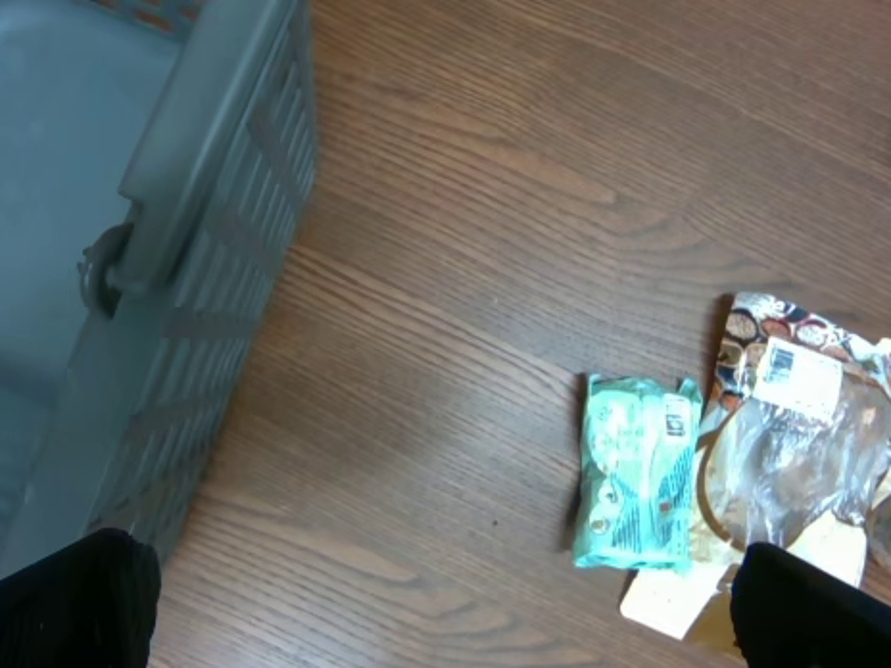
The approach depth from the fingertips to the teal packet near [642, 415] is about 0.261 metres.
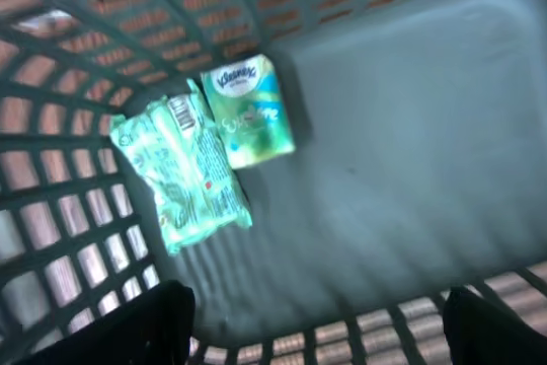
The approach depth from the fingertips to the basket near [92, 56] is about 0.133 metres.
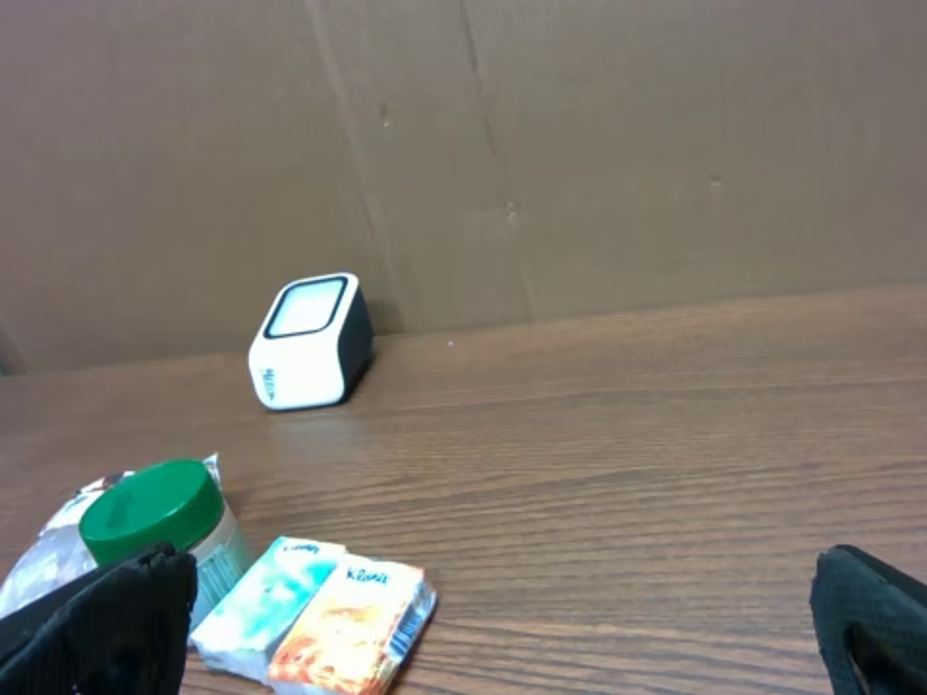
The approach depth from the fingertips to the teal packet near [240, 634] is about 0.148 metres.
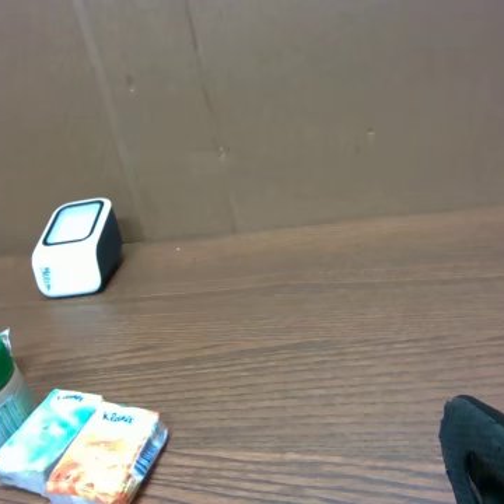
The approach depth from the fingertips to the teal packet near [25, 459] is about 0.148 metres.
